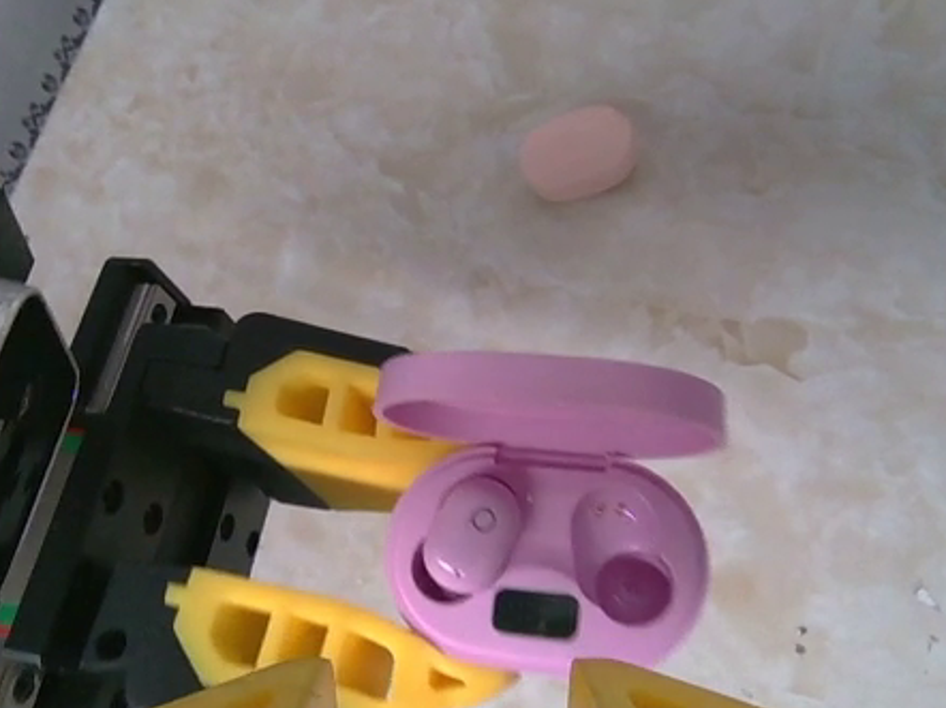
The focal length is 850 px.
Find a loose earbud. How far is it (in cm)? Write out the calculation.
Position in the image: (578, 155)
Opposite edges: (523, 178), (634, 133)
Size in pixels = √((634 - 523)² + (178 - 133)²) = 120 px
True size ≈ 5.9 cm
Distance from the camera = focal length × true size / size in pixels = 850 × 5.9 / 120 = 41.8 cm
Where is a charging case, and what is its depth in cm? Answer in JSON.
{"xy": [544, 405], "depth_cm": 13.0}
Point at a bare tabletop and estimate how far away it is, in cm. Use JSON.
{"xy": [921, 116], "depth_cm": 39.2}
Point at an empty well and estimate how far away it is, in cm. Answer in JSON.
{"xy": [632, 585], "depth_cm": 15.0}
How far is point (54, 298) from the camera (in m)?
0.568
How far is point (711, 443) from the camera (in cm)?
14.0
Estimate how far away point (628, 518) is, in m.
0.152
